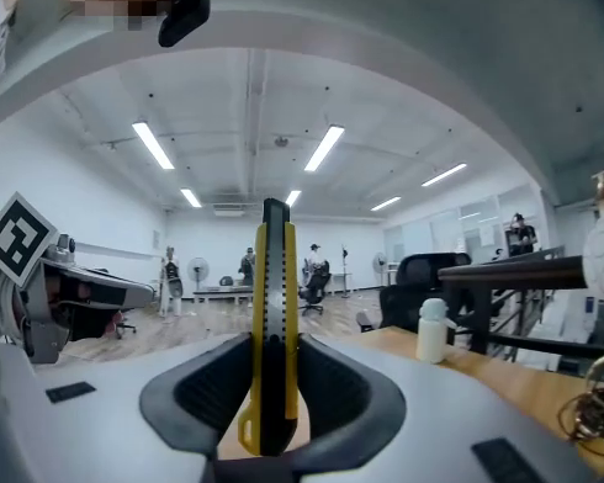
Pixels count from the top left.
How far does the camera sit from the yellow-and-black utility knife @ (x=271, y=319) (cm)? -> Maybe 10.4 cm.
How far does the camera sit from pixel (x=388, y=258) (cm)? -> Maybe 598.7 cm.
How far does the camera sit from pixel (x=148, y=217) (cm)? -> Maybe 390.4 cm.
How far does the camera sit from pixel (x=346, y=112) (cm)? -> Maybe 283.6 cm.
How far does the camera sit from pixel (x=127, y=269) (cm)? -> Maybe 303.9 cm.
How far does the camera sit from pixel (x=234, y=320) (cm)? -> Maybe 325.9 cm.
